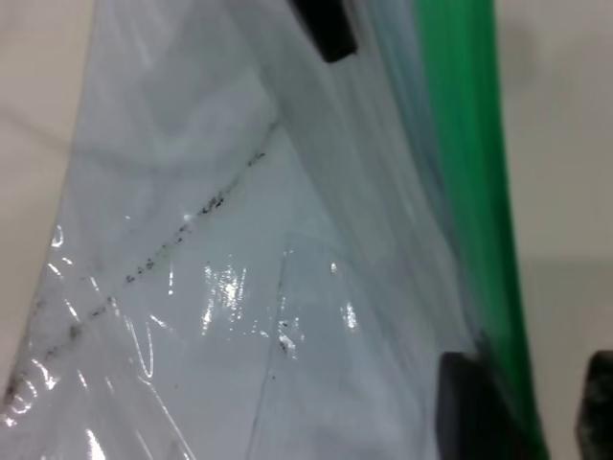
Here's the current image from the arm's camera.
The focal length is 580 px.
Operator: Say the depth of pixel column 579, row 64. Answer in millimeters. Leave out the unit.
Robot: 234
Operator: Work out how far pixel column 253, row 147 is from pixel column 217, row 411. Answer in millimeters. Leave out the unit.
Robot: 109
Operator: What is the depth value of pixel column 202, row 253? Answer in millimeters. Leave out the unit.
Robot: 244
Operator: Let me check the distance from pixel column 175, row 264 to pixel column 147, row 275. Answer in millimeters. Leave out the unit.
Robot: 13
